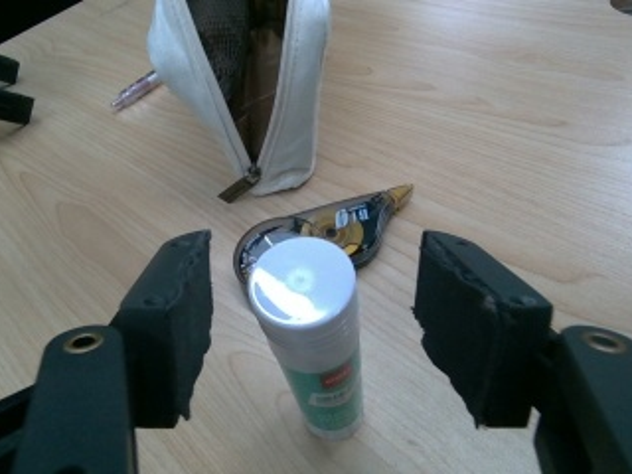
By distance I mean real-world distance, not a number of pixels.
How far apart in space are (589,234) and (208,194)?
0.204 metres

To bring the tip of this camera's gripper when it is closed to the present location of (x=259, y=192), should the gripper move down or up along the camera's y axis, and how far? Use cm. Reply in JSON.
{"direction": "up", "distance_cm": 3.3}

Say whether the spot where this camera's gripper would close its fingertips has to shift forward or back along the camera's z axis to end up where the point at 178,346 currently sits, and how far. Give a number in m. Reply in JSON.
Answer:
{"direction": "back", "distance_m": 0.041}

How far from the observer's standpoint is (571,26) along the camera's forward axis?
1.079 ft

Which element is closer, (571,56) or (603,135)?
(603,135)

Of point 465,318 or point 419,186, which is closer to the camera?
point 465,318

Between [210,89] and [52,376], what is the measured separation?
0.552ft

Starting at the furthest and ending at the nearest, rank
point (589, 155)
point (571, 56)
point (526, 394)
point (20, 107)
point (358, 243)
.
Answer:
point (20, 107) → point (571, 56) → point (589, 155) → point (358, 243) → point (526, 394)

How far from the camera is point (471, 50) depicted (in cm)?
32.6

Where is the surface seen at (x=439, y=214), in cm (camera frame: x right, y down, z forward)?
(6.4, -1.2, 23.2)

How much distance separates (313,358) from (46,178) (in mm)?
285

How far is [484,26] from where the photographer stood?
1.132 ft

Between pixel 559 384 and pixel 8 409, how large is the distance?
8.4cm

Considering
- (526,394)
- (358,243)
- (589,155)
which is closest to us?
(526,394)

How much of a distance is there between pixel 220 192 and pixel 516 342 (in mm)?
216

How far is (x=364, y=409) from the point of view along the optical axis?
0.174 metres

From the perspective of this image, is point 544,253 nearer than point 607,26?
Yes

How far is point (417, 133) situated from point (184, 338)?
0.767 ft

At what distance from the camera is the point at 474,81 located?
30.2 centimetres

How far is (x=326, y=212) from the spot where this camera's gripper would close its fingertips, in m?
0.112

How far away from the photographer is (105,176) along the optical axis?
0.286 metres

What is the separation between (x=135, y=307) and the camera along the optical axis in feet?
0.220

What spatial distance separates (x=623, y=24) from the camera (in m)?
0.323

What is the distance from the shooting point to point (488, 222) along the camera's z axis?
0.226 meters

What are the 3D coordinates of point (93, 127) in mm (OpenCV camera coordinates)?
(-177, -88, 327)

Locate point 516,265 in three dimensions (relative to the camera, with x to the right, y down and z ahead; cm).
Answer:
(9.3, 1.3, 20.8)

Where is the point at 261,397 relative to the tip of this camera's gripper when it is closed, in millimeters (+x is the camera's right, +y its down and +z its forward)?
(-22, 62, 68)
